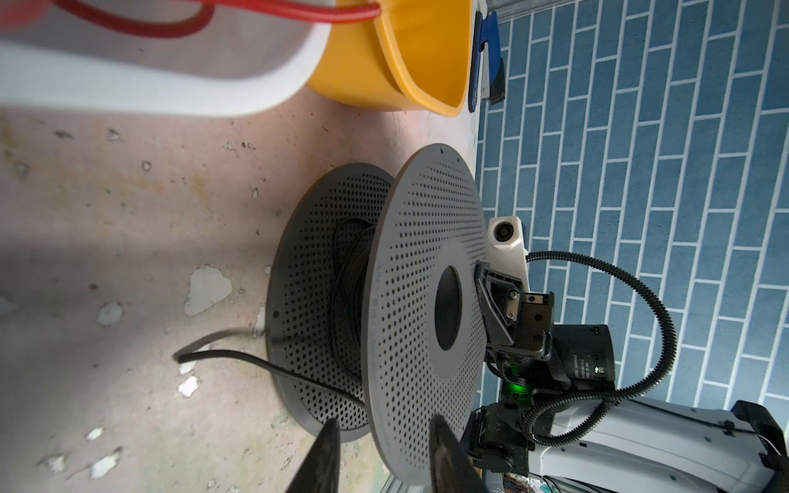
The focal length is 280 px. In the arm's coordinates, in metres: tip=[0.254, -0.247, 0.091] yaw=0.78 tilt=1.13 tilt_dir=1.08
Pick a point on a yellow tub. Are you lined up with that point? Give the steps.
Yellow tub: pixel (395, 62)
Spot straight below the gripper: (222, 371)
Gap right in the image ≈ 0.040 m
Gap up in the image ≈ 0.123 m
Image right, in the arm's axes = (cos(yaw), sin(yaw)) = (cos(0.78), sin(0.78)) = (0.711, 0.703)
Image up, in the arm's axes = (-sin(yaw), cos(yaw)) = (-0.703, 0.711)
Move = gap right × image right + gap up × image up = 0.040 × (0.711, 0.703) + 0.123 × (-0.703, 0.711) = (-0.058, 0.116) m
Goal = tip + move = (0.254, -0.247) + (-0.058, 0.116) = (0.196, -0.131) m
Distance to move = √((-0.058)² + 0.116²) = 0.130 m
Lined up (within 0.02 m)? 0.130 ≥ 0.02, so no
